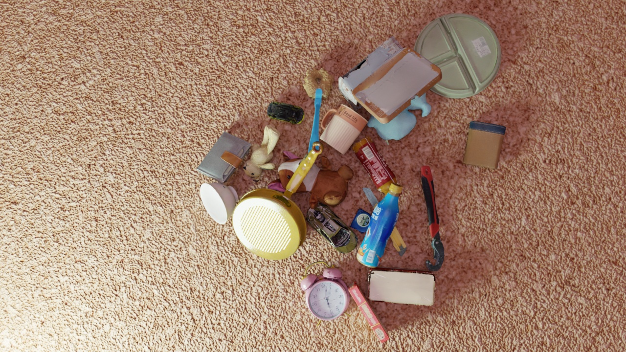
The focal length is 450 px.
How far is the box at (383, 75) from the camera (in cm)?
109.3
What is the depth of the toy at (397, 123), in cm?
117.3
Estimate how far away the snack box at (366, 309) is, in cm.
114.2
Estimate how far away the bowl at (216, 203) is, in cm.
118.9
